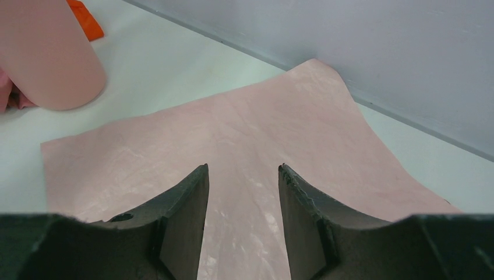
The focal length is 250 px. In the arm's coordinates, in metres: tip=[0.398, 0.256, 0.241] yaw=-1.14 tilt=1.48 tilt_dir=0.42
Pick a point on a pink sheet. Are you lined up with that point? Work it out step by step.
Pink sheet: at (287, 119)
Where the gripper would land if it went straight down: (223, 246)
Gap right in the picture ≈ 0.106 m
Gap up in the picture ≈ 0.220 m
Picture right, in the arm's axes = (cos(yaw), sin(yaw)) = (cos(-1.14), sin(-1.14)) = (0.418, -0.909)
Picture up, in the arm's axes = (-sin(yaw), cos(yaw)) = (0.909, 0.418)
Move = gap right · picture right + gap up · picture up = 0.106 · (0.418, -0.909) + 0.220 · (0.909, 0.418) = (0.244, -0.004) m
Target = tip + move = (0.398, 0.256) + (0.244, -0.004) = (0.642, 0.252) m
Length of the move = √(0.244² + (-0.004)²) = 0.244 m
Lined up (within 0.02 m)? 0.244 ≥ 0.02, so no
